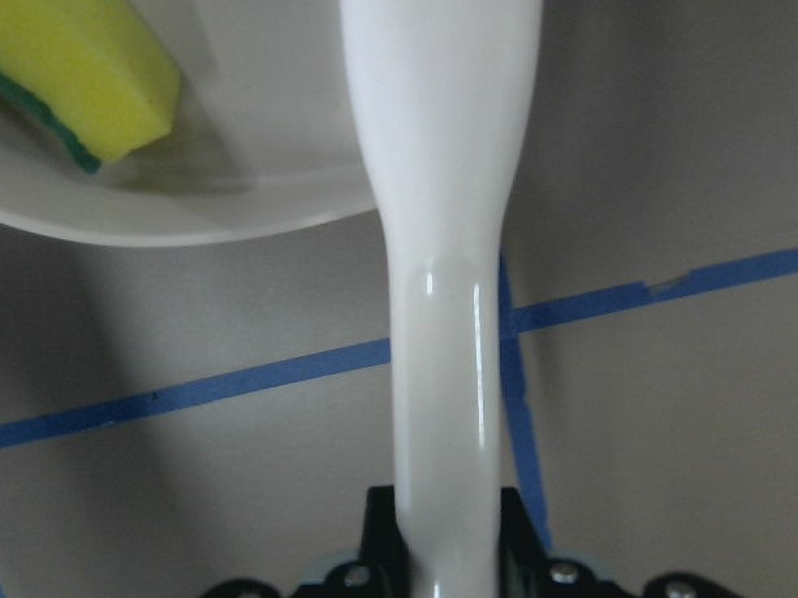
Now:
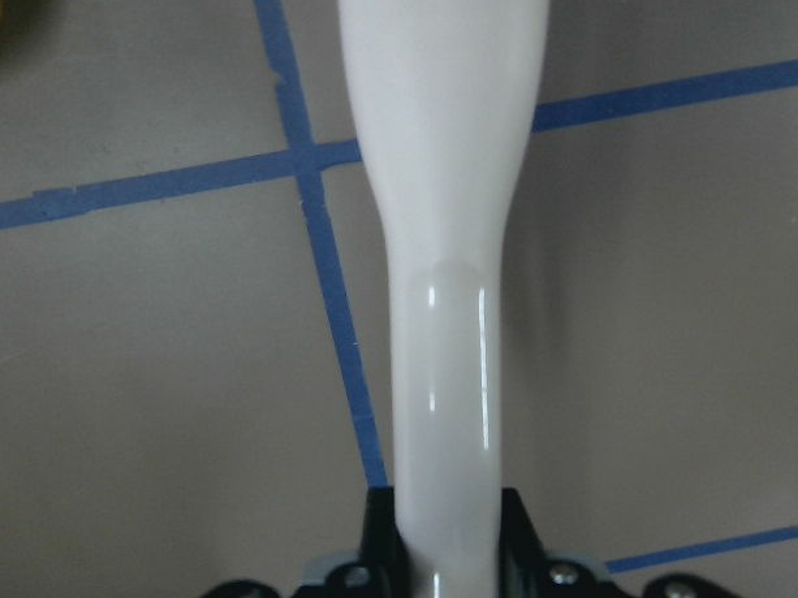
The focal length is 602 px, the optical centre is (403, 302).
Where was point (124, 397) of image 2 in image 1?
out of view
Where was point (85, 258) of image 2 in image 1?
out of view
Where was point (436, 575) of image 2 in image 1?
moved
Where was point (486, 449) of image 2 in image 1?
moved
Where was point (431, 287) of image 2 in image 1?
moved
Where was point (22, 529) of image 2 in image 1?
out of view
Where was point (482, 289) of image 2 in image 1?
moved
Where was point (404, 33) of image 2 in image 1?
moved
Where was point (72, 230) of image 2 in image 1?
out of view
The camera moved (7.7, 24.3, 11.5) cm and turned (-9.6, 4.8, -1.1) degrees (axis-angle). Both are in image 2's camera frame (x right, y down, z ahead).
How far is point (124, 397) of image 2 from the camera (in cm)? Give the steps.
Match in image 1: out of view, so can't triangulate
Depth by eye ≈ 26.6 cm
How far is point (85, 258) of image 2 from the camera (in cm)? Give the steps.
Match in image 1: out of view, so can't triangulate
Depth by eye ≈ 23.9 cm
